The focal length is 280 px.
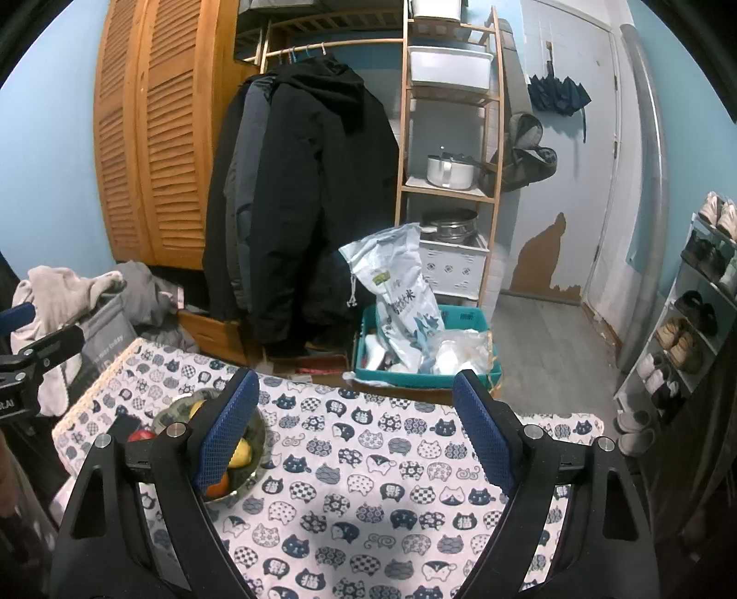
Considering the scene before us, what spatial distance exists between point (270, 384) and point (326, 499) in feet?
0.866

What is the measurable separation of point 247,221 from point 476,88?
0.691 meters

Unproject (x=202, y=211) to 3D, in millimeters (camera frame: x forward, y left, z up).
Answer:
(748, 469, 265)

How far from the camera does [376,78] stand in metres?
0.846

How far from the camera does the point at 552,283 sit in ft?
4.985

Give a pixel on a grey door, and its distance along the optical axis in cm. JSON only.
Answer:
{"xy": [581, 152], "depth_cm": 108.1}

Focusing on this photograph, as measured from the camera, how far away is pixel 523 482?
0.052 meters

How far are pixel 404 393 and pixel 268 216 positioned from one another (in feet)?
1.702

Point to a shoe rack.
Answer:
[696,314]

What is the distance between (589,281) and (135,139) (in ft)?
8.167

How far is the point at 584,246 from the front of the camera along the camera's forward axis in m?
1.338

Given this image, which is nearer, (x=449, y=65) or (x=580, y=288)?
(x=449, y=65)

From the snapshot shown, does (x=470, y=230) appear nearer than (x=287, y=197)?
No

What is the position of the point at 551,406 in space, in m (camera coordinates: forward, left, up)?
(0.890, -0.787, -0.437)

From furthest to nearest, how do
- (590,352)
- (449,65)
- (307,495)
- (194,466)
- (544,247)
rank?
(544,247), (590,352), (449,65), (307,495), (194,466)

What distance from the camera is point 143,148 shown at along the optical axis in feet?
2.209

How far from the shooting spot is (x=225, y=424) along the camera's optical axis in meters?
0.079

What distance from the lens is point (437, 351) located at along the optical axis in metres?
0.658

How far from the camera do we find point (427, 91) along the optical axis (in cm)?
68.4
